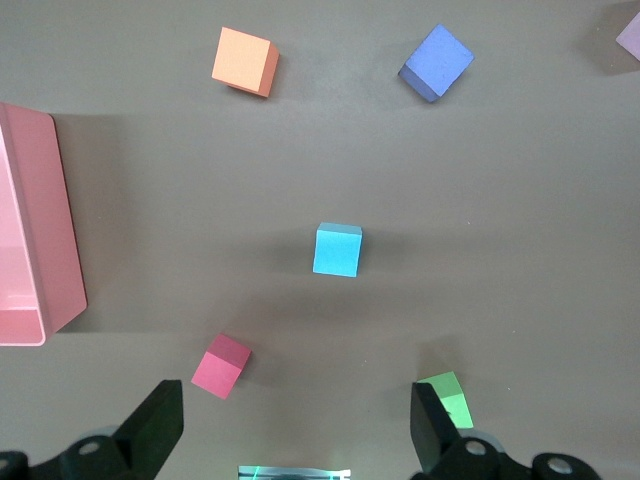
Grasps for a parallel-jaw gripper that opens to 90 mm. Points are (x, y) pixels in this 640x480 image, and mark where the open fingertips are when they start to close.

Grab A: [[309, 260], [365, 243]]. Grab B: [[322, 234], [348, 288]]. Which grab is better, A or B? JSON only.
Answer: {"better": "A", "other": "finger_hits_object"}

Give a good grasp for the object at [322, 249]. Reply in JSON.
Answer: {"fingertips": [[309, 245], [366, 250]]}

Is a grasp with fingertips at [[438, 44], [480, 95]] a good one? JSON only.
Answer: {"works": false, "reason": "finger_hits_object"}

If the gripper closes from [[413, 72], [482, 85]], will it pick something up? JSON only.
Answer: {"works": false, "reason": "finger_hits_object"}

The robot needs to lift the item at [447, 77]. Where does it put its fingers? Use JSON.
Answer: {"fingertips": [[409, 43], [457, 88]]}

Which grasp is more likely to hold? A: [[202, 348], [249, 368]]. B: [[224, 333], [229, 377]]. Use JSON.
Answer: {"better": "A", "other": "finger_hits_object"}

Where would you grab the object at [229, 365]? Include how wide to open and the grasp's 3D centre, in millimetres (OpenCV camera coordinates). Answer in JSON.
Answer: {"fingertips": [[199, 352], [244, 377]], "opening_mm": 78, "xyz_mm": [-154, 185, 590]}

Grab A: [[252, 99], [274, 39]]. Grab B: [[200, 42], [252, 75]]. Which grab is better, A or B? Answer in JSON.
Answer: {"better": "A", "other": "finger_hits_object"}

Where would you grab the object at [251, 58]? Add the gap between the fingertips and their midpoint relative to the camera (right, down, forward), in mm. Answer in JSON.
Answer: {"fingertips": [[240, 99], [248, 28]], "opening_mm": 85, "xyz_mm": [-101, -228, 490]}

